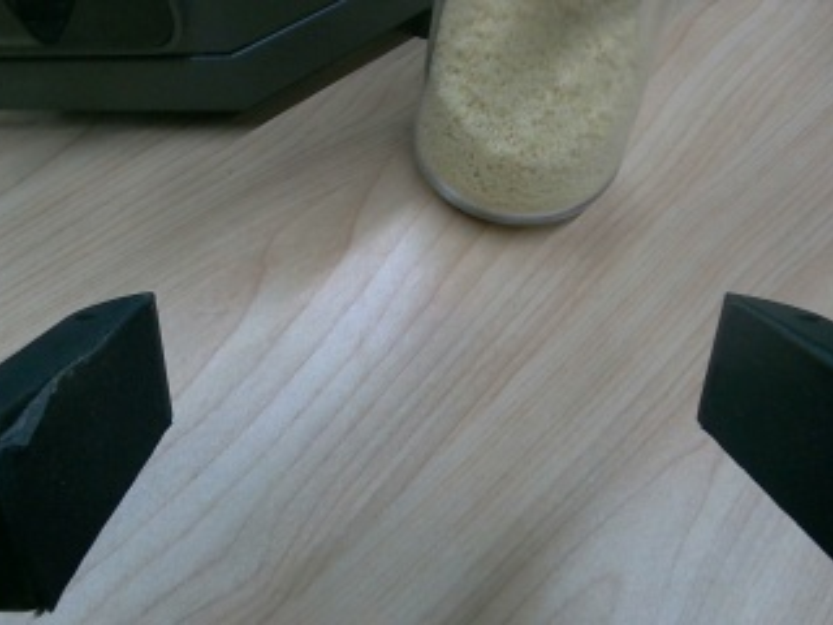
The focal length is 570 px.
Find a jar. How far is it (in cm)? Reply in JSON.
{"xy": [534, 61], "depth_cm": 10.4}
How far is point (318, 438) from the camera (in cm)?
10.1
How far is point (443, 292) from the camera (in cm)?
11.8
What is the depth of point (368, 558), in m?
0.090
